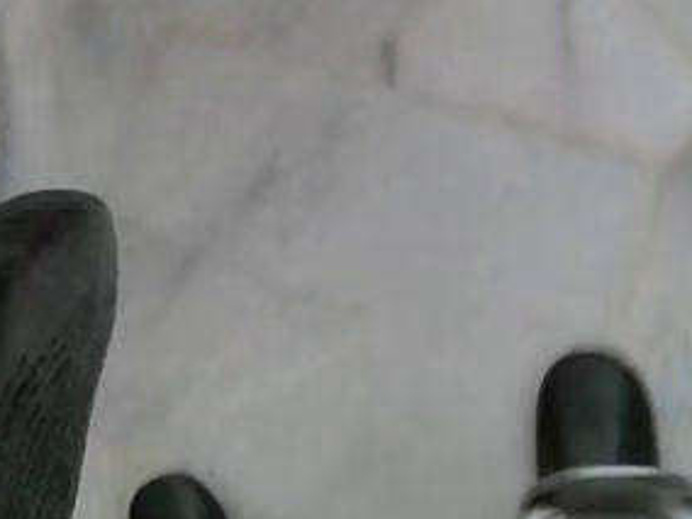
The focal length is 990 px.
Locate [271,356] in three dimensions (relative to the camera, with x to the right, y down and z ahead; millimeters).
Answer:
(-52, 68, 688)

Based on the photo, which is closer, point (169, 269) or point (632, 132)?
point (632, 132)

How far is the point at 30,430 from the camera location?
2.94 inches

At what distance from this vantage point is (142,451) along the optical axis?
2.317 feet

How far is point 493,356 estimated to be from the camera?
64.7 cm

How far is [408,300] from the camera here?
2.185ft

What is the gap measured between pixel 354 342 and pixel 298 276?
0.199 feet

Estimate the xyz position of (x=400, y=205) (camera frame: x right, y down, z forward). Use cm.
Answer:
(3.7, -3.6, 67.4)

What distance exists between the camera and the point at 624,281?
631 mm

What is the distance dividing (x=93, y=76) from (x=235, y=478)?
1.057 ft

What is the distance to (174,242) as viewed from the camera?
0.719 m

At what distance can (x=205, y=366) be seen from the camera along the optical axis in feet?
2.298

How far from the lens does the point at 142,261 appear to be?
0.724 metres

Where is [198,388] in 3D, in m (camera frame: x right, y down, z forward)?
(-0.104, 0.091, 0.700)

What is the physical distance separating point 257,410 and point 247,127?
0.201 meters

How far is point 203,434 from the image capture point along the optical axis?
69.5 cm

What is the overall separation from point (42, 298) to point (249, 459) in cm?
62.2

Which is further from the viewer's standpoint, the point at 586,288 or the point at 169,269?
the point at 169,269

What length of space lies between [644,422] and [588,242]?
11.5 centimetres

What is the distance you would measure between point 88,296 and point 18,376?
0.070 feet
